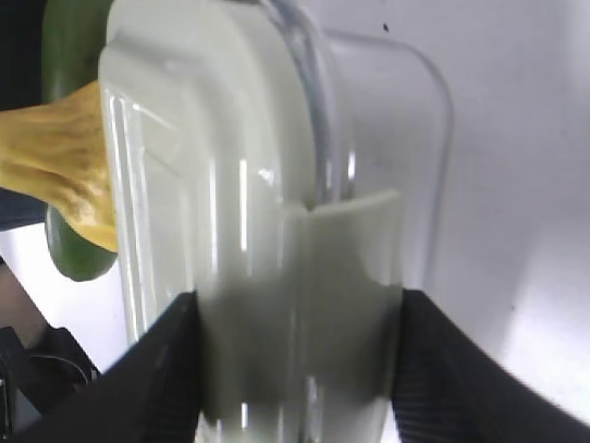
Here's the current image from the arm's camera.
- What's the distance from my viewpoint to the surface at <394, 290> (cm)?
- Around 10.1 cm.
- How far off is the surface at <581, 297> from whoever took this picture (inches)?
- Around 4.8 in.
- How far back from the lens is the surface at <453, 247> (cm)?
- Around 14.7 cm.
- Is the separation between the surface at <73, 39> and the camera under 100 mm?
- No.
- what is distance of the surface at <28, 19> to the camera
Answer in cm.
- Around 27.5 cm.
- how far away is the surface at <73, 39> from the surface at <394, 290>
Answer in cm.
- Around 21.7 cm.
